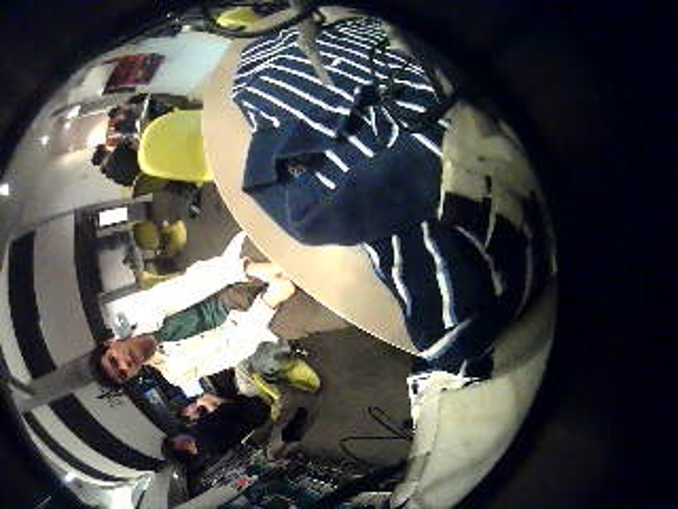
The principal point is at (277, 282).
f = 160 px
- Could you estimate how far point (157, 314) is from the camera (cm)?
= 53.9
- Roughly how far is point (157, 314) from point (208, 242) in the actual scene (cm)?
= 150.2
- Distance of point (348, 312) from the lens (cm)?
= 18.1
